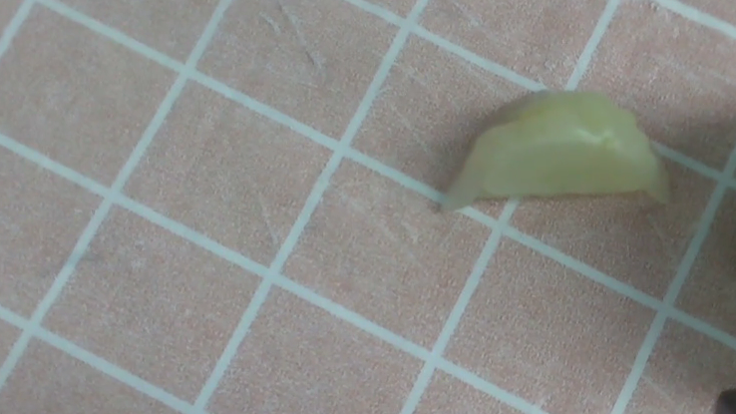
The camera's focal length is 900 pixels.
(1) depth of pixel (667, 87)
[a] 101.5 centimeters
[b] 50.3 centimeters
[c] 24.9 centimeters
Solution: c
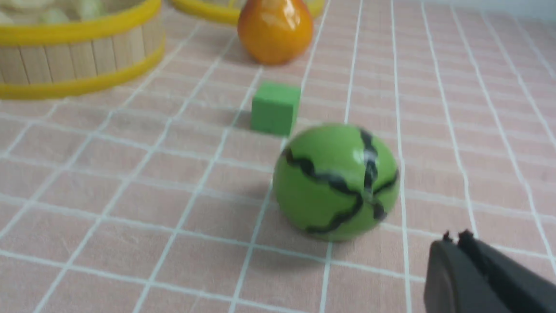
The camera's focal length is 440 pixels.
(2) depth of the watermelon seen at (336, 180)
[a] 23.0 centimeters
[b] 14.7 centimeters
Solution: a
